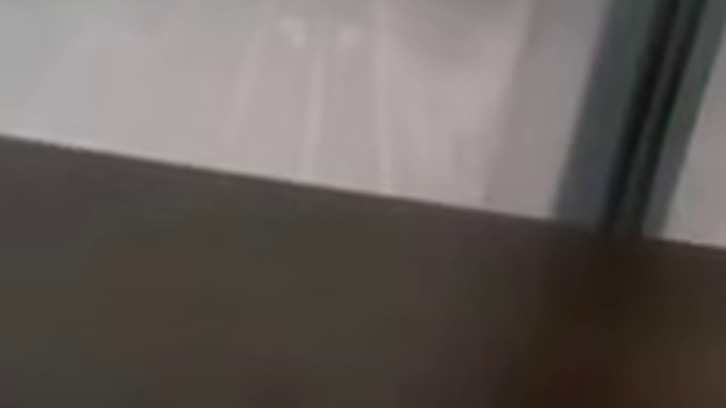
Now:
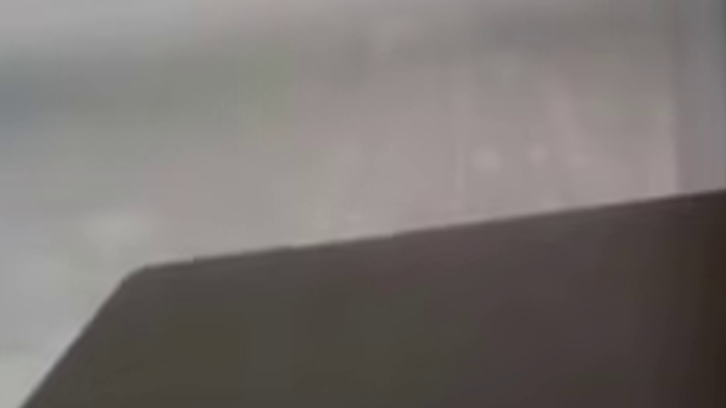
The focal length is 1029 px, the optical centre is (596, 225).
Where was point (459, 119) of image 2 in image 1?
[253, 33]
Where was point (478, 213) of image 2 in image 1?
[245, 150]
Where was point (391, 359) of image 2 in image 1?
[41, 367]
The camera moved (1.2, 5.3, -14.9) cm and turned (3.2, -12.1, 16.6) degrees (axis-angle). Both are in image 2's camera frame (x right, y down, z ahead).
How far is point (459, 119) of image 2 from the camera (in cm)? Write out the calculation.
Match in image 1: (253, 33)
Lens distortion: small
Corrected for the turn = (253, 33) rotated by (-3.2, 12.1, -16.6) degrees = (451, 169)
Disparity in y = 169 - 119 = 50 px
Pixels from centre = 169 - 225 = -56 px
Depth = (focal length × move down - pixels from centre × move ahead) / disparity = (1029 × 5.3 - (-56) × (-14.9)) / 50 = (5453.7 - 834.4) / 50 = 4619.3 / 50 = 92.4 cm
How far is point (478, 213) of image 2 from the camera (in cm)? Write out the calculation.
Match in image 1: (245, 150)
Lens distortion: small
Corrected for the turn = (245, 150) rotated by (-3.2, 12.1, -16.6) degrees = (473, 277)
Disparity in y = 277 - 213 = 64 px
Pixels from centre = 277 - 225 = 52 px
Depth = (focal length × move down - pixels from centre × move ahead) / disparity = (1029 × 5.3 - 52 × (-14.9)) / 64 = (5453.7 - (-774.8)) / 64 = 6228.5 / 64 = 97.3 cm
